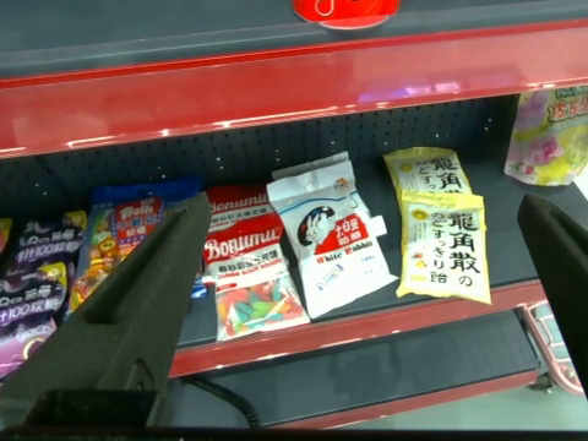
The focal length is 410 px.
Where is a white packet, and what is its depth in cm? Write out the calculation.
Pixel: (315, 197)
Edges: (304, 174), (353, 299)
Size in the image = sqrt((353 - 304)**2 + (299 - 174)**2) = 134 px
Actual size ~ 20.7 cm
Distance from the camera = focal length * actual size / size in the image = 410 * 20.7 / 134 = 63.3 cm
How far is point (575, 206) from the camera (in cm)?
69.8
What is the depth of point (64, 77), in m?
0.208
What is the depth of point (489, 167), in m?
0.734
